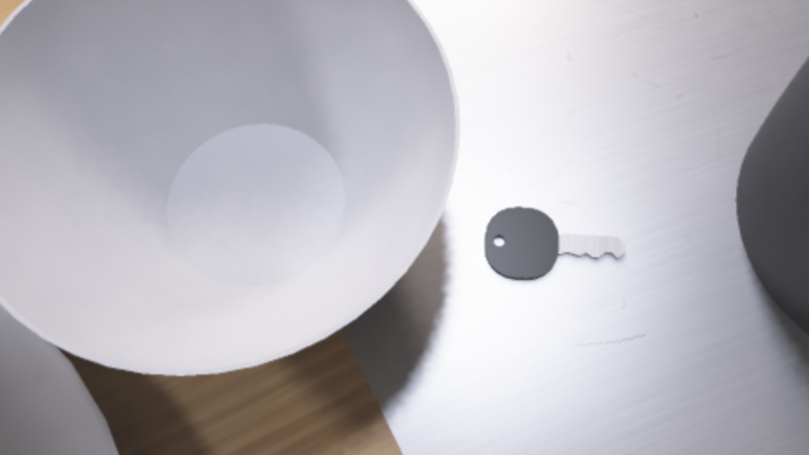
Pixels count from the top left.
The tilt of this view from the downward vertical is 20°.
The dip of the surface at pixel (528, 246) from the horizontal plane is 0°.
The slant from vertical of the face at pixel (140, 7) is 31°.
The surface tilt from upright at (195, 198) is 90°.
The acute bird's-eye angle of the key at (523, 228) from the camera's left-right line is 4°.
